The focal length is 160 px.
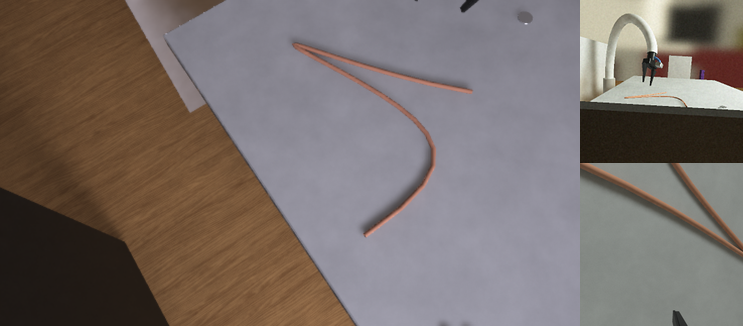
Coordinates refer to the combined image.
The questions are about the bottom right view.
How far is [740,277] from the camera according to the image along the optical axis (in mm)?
229

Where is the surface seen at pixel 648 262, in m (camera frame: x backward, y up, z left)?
(-0.158, -0.018, 0.014)

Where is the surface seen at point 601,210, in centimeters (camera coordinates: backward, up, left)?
(-13.3, 2.9, 5.2)

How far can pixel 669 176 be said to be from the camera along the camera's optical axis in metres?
0.162

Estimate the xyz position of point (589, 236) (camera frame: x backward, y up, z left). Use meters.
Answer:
(-0.130, 0.007, 0.061)

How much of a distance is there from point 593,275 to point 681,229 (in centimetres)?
10.0

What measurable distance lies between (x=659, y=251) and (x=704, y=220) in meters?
0.068

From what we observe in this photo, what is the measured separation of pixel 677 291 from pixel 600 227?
0.108 meters

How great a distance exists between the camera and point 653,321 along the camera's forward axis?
166 mm

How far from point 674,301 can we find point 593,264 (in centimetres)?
9.8

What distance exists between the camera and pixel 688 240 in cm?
18.0

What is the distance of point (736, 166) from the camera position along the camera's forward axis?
0.686 ft

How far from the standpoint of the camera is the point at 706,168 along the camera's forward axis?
185mm

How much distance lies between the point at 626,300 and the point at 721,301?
132 millimetres

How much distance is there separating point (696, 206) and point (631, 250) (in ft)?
0.297

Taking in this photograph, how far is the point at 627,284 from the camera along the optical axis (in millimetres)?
149

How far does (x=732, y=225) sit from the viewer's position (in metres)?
0.213

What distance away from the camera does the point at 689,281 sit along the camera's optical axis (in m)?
0.185

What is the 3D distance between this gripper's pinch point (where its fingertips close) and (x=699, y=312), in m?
0.123
